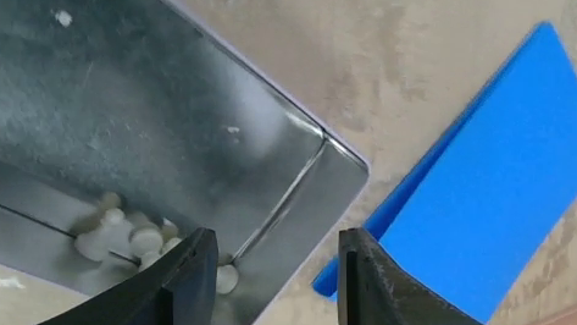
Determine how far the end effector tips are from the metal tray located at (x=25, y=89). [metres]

0.137 metres

